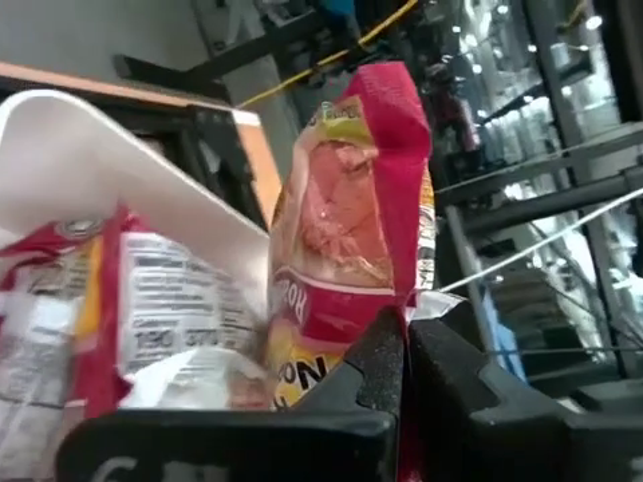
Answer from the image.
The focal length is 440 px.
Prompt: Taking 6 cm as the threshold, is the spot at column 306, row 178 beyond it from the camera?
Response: Yes

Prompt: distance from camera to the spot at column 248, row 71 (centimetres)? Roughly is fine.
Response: 246 cm

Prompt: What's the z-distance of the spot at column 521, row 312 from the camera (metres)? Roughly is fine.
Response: 3.00 m

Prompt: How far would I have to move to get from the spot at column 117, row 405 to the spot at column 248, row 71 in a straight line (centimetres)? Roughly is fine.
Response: 256 cm

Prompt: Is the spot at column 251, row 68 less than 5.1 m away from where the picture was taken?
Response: Yes

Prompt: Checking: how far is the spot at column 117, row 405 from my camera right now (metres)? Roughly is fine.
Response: 0.13 m

